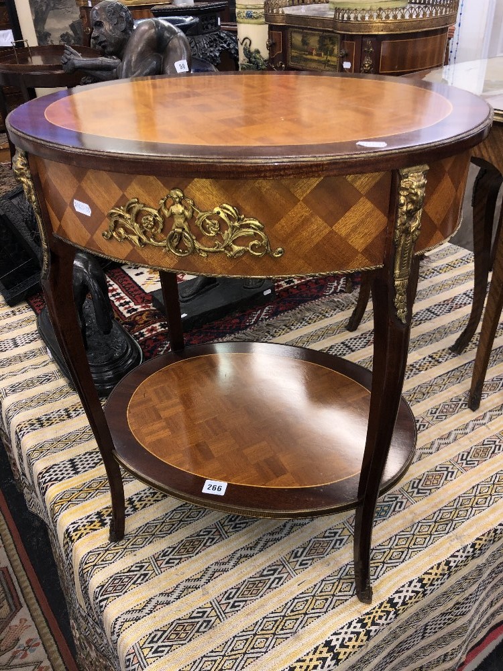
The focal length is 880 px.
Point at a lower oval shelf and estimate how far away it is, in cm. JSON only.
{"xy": [252, 428], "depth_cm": 130.2}
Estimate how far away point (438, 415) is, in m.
1.476
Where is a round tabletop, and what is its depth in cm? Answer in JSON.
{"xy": [252, 122], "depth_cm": 100.4}
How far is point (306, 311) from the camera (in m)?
1.825
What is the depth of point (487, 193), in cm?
147.8
